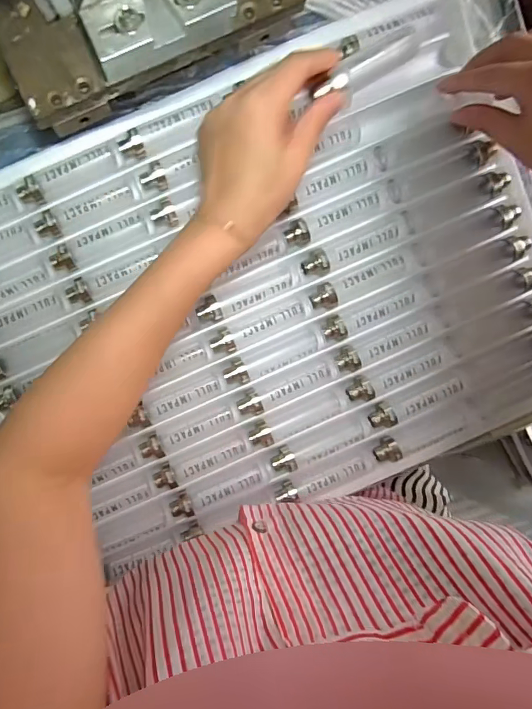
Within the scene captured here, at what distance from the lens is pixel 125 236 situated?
317mm

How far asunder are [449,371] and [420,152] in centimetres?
17.3

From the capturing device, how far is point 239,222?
257 millimetres

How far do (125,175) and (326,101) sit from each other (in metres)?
0.150

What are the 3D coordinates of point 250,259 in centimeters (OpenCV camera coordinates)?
(-1.4, -7.3, 33.0)

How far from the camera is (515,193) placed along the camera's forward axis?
36.9 centimetres

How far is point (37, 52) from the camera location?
264 mm

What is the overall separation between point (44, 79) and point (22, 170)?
7.0 cm

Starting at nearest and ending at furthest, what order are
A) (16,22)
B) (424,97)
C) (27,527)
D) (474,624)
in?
(474,624) → (27,527) → (16,22) → (424,97)

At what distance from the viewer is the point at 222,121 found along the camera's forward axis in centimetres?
24.5

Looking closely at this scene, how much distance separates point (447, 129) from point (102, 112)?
0.265 metres

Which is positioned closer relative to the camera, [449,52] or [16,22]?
[16,22]

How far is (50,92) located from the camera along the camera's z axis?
26.5cm

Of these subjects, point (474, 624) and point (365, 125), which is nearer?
point (474, 624)

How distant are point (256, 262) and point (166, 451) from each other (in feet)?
0.541

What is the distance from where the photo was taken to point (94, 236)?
1.006 ft

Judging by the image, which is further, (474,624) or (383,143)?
(383,143)

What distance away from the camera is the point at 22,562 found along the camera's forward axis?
0.200 m

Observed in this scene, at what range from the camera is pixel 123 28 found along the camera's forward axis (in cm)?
24.8

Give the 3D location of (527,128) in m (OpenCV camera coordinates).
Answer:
(0.169, -0.149, 0.308)

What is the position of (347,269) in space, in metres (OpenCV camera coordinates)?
(0.061, -0.066, 0.344)

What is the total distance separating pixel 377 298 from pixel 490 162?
142mm

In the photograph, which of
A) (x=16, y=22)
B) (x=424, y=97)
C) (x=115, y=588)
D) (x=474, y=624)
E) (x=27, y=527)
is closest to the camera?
(x=474, y=624)
